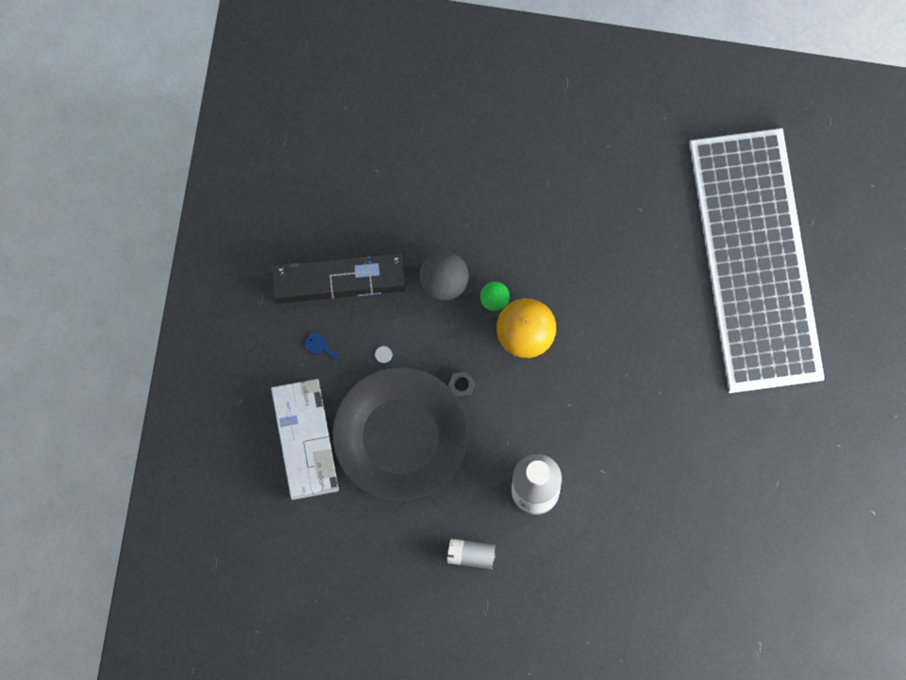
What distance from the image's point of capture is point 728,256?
4.011m

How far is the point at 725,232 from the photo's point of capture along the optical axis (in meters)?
4.019

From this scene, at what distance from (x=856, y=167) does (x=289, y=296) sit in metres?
0.808

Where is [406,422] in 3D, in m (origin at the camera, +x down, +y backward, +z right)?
(0.113, -3.975, -0.064)

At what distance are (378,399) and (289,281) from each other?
0.201m

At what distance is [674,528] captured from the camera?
3947 mm

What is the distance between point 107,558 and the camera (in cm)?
457.2

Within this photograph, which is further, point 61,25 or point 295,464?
point 61,25

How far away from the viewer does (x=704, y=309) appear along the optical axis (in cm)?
401.0

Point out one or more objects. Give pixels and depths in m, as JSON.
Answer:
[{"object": "nut", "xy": [459, 377], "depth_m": 3.977}, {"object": "plate", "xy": [400, 433], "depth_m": 3.972}]

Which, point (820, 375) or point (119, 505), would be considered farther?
point (119, 505)

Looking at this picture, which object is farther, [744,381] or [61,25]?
[61,25]

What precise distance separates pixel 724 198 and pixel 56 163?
1.226 m

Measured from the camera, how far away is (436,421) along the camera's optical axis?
3975mm

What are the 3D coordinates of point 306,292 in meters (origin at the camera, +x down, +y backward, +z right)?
(-0.065, -3.979, -0.200)

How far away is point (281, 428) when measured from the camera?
155.39 inches

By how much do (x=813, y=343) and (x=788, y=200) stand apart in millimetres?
203

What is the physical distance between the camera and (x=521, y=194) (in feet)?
13.274
